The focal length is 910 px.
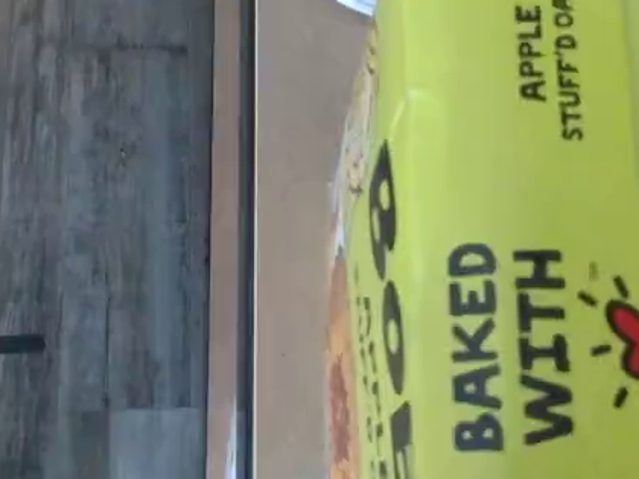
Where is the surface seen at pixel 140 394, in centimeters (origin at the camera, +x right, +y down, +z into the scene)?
(-19.0, 16.5, 97.5)

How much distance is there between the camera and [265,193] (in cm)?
29.3

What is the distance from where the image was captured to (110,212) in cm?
102.4

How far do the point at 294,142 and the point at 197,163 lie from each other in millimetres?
770

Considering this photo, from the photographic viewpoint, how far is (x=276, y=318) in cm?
28.2

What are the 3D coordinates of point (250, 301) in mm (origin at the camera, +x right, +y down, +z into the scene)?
(-22, 20, 290)

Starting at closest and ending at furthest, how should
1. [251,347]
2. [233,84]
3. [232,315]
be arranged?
[251,347], [232,315], [233,84]

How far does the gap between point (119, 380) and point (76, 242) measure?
160mm

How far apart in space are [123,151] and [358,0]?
78.0 cm

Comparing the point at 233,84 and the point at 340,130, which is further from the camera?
the point at 233,84

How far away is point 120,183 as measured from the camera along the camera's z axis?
1035 millimetres

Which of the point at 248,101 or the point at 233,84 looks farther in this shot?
the point at 233,84

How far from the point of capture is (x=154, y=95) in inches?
42.17

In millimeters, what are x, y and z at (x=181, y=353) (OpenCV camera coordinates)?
(-149, 124, 993)

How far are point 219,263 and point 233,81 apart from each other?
20.8cm

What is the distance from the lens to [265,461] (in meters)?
0.27

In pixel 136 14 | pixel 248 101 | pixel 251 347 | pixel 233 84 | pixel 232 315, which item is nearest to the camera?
pixel 251 347

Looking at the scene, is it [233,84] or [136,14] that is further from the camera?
[136,14]

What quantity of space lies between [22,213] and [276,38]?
768 mm

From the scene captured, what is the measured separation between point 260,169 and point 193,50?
83.5 cm

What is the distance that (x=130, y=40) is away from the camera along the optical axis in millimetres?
1085

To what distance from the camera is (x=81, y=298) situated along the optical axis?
99.3 cm

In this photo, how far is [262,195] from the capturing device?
293 mm
